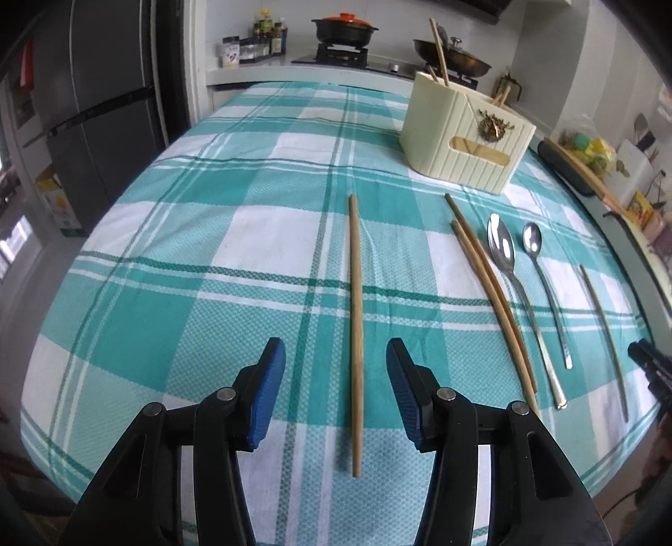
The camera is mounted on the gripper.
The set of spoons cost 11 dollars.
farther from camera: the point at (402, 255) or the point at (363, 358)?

the point at (402, 255)

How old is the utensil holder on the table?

Can't tell from the photo

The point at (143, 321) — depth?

about 14.4 cm

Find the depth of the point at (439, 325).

about 17.2 cm

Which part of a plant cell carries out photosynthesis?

The chloroplast

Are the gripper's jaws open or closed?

Open

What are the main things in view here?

Chopsticks, spoons, a utensil holder, a checked tablecloth, pans and a stove

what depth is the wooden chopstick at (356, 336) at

about 15.6 cm

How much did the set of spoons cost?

11 dollars

